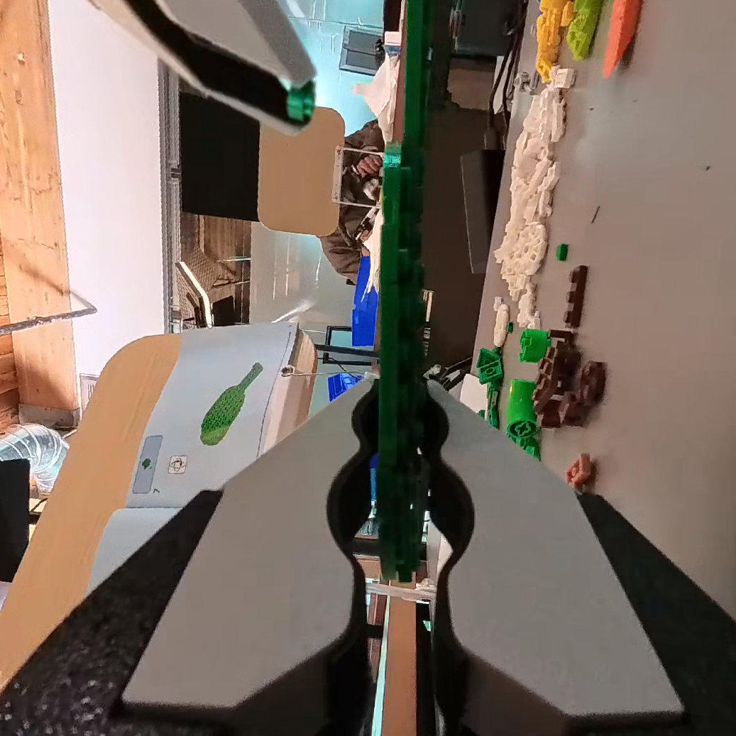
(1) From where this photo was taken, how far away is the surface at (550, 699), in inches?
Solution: It's about 2.3 inches away.
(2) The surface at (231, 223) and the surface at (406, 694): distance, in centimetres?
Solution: Roughly 404.8 centimetres.
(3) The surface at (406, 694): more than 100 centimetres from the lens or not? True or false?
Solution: false
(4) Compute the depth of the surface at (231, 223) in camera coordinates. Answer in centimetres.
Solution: Close to 422.1 centimetres.
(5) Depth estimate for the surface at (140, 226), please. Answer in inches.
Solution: I'd estimate 159.5 inches.
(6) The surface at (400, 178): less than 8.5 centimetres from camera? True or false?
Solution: false
